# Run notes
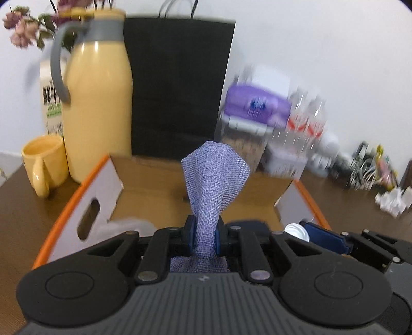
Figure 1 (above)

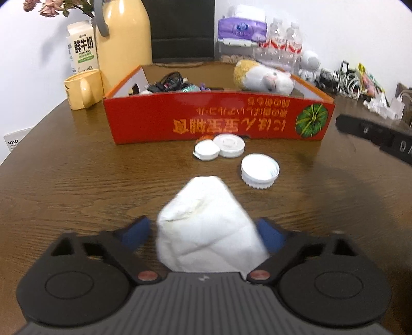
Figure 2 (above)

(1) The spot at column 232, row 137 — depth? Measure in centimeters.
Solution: About 24.5 centimetres
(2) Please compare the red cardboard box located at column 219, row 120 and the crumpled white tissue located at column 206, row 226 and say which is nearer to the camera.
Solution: The crumpled white tissue
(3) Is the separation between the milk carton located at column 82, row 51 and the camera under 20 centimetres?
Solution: No
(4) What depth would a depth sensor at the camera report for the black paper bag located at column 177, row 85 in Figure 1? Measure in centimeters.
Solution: About 36.5 centimetres
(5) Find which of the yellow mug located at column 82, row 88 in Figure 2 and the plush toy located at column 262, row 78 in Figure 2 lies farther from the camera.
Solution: The yellow mug
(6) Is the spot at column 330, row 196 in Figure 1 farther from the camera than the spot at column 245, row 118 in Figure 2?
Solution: Yes
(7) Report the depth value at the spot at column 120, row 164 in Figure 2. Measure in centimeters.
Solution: About 21.6 centimetres
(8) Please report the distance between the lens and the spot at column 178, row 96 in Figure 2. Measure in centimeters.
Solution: About 20.7 centimetres
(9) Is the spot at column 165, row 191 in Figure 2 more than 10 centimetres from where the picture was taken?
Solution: Yes
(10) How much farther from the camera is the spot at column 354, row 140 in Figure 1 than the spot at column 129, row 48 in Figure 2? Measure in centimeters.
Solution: 19.1 centimetres
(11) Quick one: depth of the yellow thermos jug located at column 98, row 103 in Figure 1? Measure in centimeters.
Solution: About 24.9 centimetres
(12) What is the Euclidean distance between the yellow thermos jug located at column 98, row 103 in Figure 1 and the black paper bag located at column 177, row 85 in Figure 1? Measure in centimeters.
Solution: About 17.5 centimetres
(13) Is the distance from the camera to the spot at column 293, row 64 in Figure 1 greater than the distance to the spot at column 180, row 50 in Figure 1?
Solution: Yes
